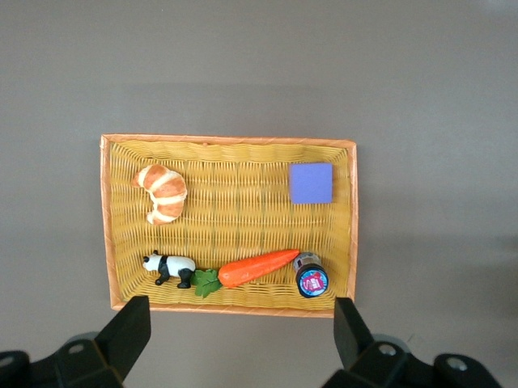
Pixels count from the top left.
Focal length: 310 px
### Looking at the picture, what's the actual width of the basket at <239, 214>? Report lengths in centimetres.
27.7 cm

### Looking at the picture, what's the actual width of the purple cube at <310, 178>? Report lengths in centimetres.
6.5 cm

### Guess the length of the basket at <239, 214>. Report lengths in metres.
0.397 m

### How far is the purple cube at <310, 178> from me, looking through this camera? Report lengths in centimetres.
47.7 cm

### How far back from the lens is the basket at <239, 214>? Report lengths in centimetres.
54.8 cm

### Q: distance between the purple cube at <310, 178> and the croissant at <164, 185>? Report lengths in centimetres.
22.8 cm

